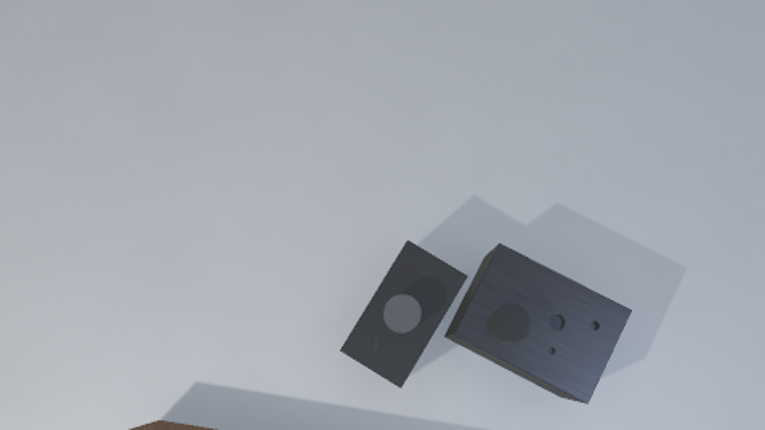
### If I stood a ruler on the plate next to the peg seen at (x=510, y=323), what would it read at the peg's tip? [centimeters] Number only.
2.0

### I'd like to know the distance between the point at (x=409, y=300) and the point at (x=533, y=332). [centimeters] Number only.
8.3

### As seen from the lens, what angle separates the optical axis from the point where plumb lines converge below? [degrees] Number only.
11

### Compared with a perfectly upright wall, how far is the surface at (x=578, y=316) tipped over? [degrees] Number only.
90

